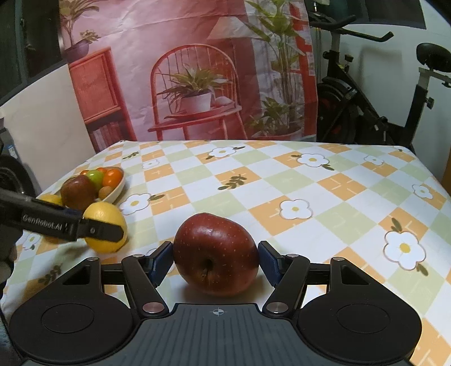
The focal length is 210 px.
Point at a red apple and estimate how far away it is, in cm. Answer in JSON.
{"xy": [215, 252], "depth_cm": 11.9}
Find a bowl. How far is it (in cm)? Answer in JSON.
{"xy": [112, 197], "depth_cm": 29.6}
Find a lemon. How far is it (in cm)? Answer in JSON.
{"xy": [102, 211], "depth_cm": 20.5}
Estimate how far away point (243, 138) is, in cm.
106.1
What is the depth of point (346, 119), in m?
0.982
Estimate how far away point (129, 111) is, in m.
0.812
